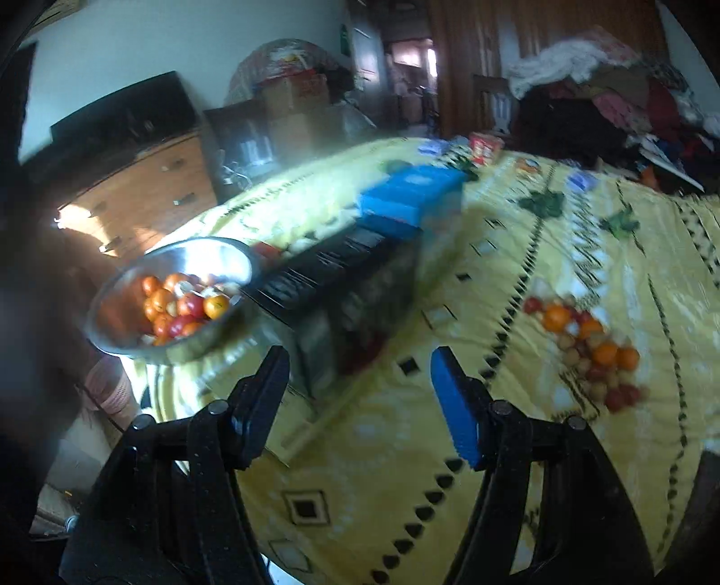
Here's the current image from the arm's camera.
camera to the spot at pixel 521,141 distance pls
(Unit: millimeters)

1207mm

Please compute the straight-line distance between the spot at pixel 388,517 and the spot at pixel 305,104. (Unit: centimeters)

196.1cm

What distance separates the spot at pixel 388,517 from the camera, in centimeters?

16.9cm

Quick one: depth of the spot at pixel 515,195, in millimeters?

641mm

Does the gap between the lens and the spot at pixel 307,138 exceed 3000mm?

no

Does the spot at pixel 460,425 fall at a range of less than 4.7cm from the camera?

no

